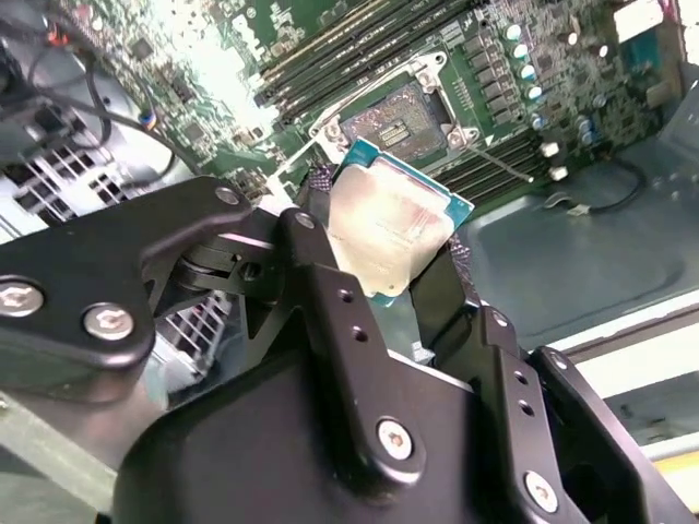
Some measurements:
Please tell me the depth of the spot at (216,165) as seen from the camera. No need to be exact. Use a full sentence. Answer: Relative to the camera, the spot at (216,165) sits at a depth of 32 cm.
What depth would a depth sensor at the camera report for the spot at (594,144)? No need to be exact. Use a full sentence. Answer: From where the picture was taken, the spot at (594,144) is about 30 cm away.
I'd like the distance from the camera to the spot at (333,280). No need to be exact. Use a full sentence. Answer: The photo places the spot at (333,280) at a depth of 9 cm.
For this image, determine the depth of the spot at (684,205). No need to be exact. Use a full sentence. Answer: The z-distance from the camera to the spot at (684,205) is 24 cm.
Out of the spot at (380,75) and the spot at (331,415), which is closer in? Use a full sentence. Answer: Checking the spot at (380,75) against the spot at (331,415), the one with less depth is the spot at (331,415).
